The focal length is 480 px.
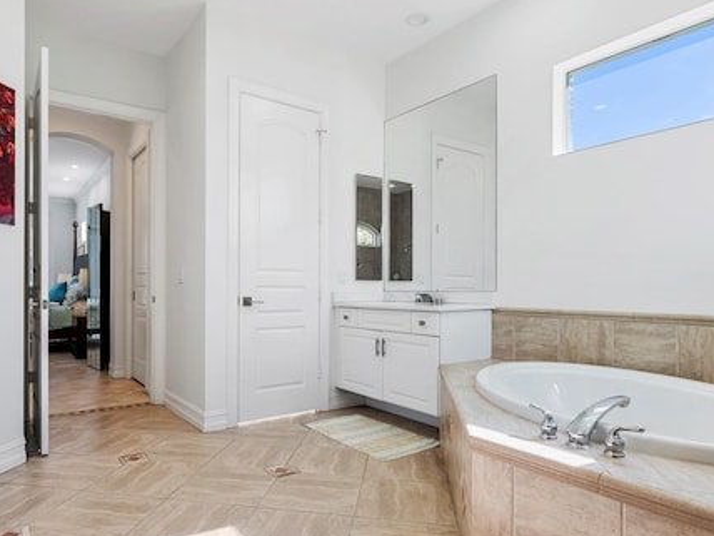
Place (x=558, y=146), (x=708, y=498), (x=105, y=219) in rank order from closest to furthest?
(x=708, y=498) → (x=558, y=146) → (x=105, y=219)

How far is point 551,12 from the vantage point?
9.87 ft

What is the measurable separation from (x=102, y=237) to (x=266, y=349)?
293 centimetres

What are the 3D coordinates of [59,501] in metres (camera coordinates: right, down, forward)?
(-1.30, 1.02, 1.94)

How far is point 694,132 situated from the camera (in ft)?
7.88

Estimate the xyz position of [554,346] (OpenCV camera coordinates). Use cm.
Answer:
(113, 46, 285)

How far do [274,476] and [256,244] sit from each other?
1.58 meters

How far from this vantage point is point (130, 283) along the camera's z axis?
464cm

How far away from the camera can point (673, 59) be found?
2605 millimetres

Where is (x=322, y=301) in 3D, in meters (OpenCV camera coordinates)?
(-0.28, 0.26, 3.63)

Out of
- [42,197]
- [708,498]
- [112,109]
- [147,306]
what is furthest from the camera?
[147,306]

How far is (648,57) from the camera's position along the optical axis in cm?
271

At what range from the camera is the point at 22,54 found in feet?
7.87

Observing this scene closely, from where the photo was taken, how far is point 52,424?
119 inches

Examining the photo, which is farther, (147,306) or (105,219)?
(105,219)

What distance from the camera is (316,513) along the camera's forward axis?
1949mm

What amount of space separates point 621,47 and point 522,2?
0.72 m

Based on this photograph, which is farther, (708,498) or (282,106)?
(282,106)

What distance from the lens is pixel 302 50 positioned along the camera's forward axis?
143 inches

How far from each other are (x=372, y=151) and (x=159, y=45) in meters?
1.85

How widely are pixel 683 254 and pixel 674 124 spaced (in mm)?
649

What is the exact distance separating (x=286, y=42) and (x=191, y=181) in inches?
49.0

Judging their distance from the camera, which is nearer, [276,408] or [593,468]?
[593,468]
